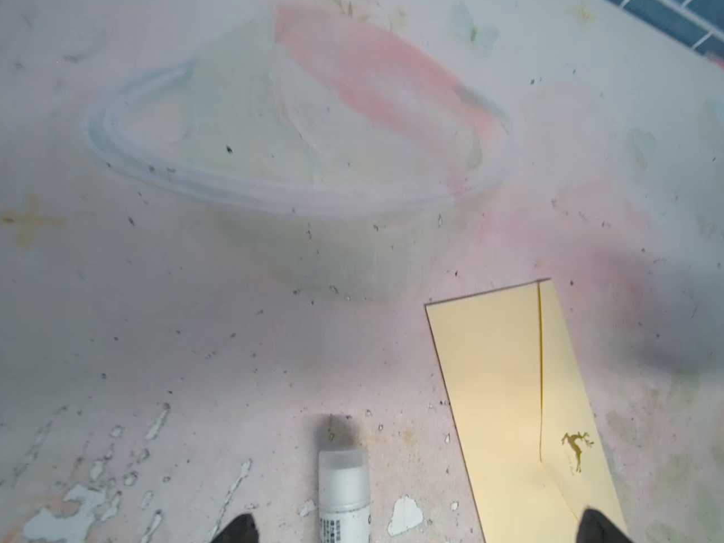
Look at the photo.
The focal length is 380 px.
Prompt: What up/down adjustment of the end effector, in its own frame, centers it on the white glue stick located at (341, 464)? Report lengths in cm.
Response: down by 6.0

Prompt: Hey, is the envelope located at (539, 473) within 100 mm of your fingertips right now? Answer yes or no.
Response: no

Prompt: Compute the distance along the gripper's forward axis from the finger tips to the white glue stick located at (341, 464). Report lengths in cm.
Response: 7.4

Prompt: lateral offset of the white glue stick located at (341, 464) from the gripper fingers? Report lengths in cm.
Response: left by 3.5

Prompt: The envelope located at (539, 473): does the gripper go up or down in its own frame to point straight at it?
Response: down

